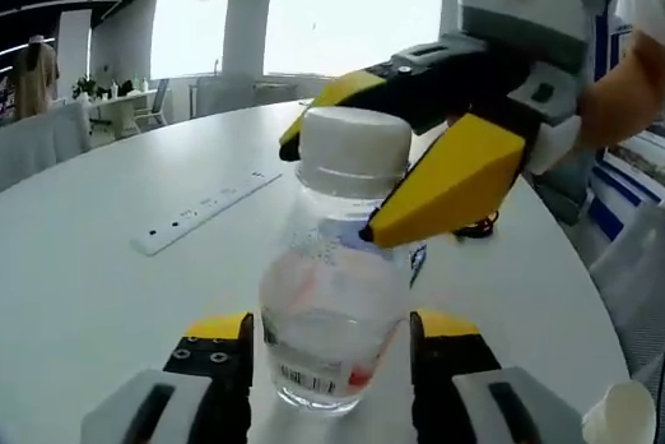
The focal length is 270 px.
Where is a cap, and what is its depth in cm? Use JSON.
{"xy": [354, 151], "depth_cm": 6.3}
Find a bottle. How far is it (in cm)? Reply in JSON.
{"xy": [334, 291], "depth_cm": 7.3}
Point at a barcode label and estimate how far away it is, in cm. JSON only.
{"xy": [312, 383], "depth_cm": 9.0}
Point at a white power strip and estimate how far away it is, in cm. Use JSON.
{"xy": [156, 237], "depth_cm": 27.4}
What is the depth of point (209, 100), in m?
1.951
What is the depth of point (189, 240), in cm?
28.2
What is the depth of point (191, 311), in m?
0.194
